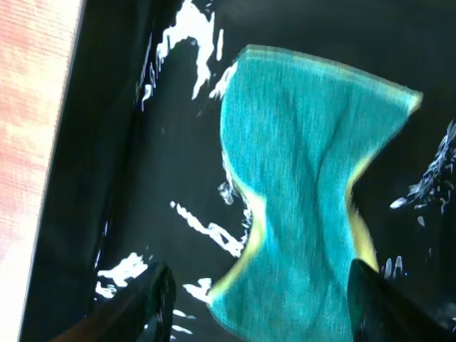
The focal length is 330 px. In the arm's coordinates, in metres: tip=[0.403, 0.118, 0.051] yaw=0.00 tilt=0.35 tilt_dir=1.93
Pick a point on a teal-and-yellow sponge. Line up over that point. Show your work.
Teal-and-yellow sponge: at (305, 183)
Going straight down, the gripper lands at: (265, 251)
Gap right in the picture ≈ 0.014 m
Gap up in the picture ≈ 0.025 m
Picture right, in the arm's axes = (cos(yaw), sin(yaw)) = (cos(0.00), sin(0.00)) = (1.000, 0.000)
Picture up, in the arm's axes = (-sin(yaw), cos(yaw)) = (0.000, 1.000)
Move = gap right * picture right + gap up * picture up = 0.014 * (1.000, 0.000) + 0.025 * (0.000, 1.000) = (0.014, 0.025) m
Goal = tip + move = (0.403, 0.118) + (0.014, 0.025) = (0.417, 0.143) m
Length of the move = sqrt(0.014^2 + 0.025^2) = 0.029 m
Lined up before the move (within 0.02 m)? 0.029 >= 0.02, so no
